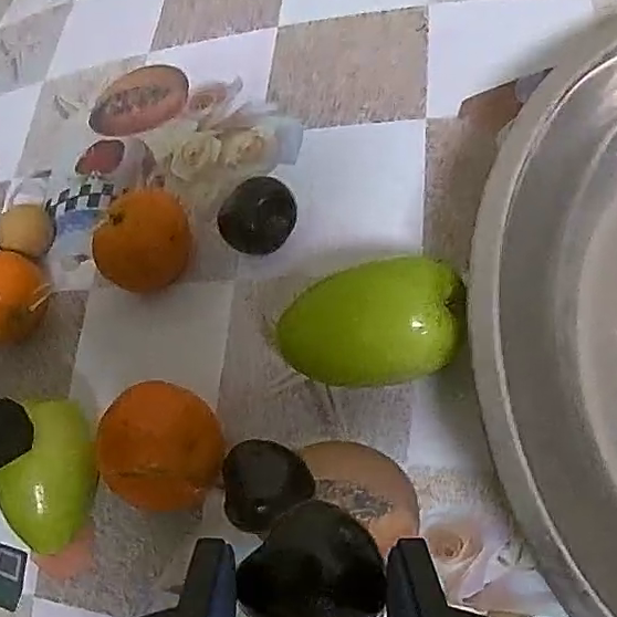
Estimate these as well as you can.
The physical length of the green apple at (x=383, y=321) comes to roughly 56 millimetres.
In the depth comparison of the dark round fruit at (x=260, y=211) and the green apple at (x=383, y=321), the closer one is the green apple.
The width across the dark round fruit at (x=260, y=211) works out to 25 millimetres.
